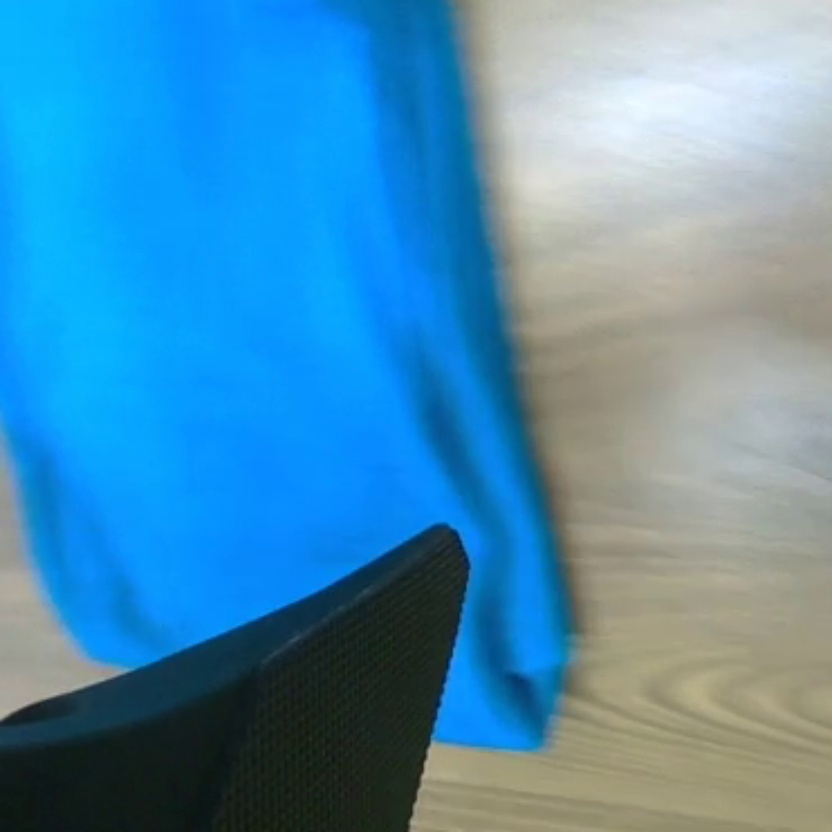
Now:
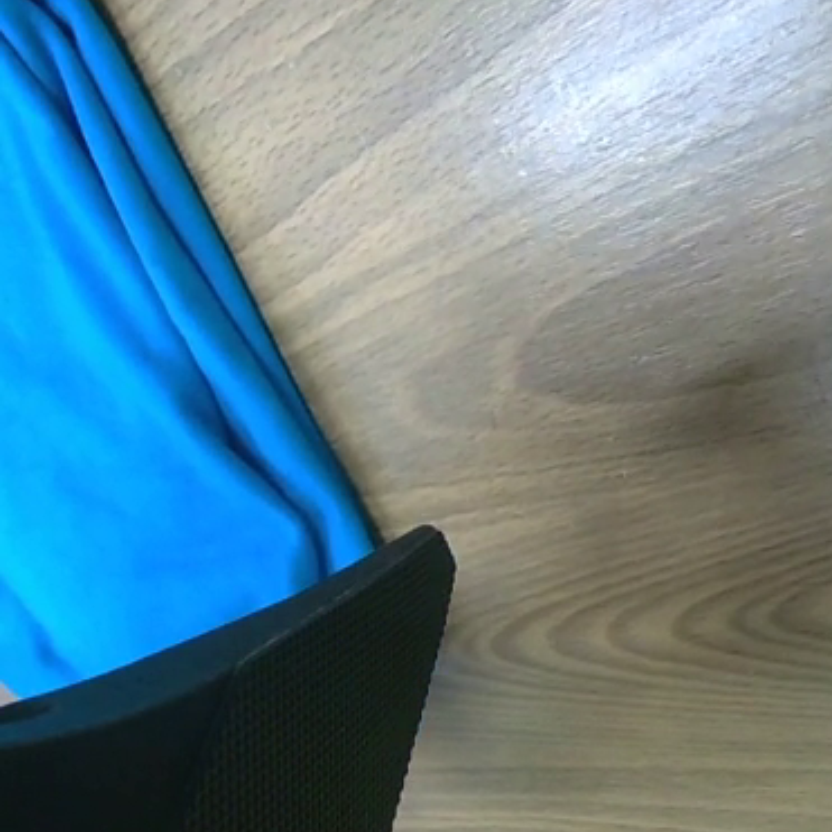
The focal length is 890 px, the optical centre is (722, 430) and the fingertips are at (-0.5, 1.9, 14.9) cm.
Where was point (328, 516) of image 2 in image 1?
[519, 536]
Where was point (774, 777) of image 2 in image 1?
out of view
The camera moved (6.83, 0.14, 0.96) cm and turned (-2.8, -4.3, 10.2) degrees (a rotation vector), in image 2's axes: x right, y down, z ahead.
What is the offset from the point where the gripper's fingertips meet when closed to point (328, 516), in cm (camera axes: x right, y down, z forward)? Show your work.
Match in image 1: (519, 536)
Lens distortion: small
Corrected for the turn = (519, 536) rotated by (2.8, 4.3, -10.2) degrees = (606, 519)
Parallax in x = 606 - 328 = 278 px
Pixels from centre = 606 - 722 = -116 px
Depth = (focal length * move right - pixels from centre * move ahead) / parallax = (890 * 6.83 - (-116) * 0.96) / 278 = (6078.7 - (-111.36)) / 278 = 6190.06 / 278 = 22.3 cm
Right of the camera = (x - centre x) * depth / focal length = (328 - 722) * 22.3 / 890 = -9.9 cm
Down from the camera = (y - centre y) * depth / focal length = (516 - 430) * 22.3 / 890 = 2.2 cm
Offset = (right, down, depth) - fingertips = (-9.9, 2.2, 22.3) - (-0.5, 1.9, 14.9) = (-9.4, 0.3, 7.4) cm
Between the fingers? no
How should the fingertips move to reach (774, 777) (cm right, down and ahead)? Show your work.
Match in image 1: out of view, so can't triangulate
Estimated depth ~ 21.6 cm
Right of the camera = (x - centre x) * depth / focal length = (774 - 722) * 21.6 / 890 = 1.3 cm
Down from the camera = (y - centre y) * depth / focal length = (777 - 430) * 21.6 / 890 = 8.4 cm
Offset = (right, down, depth) - fingertips = (1.3, 8.4, 21.6) - (-0.5, 1.9, 14.9) = (1.8, 6.5, 6.7) cm
Between the fingers? no
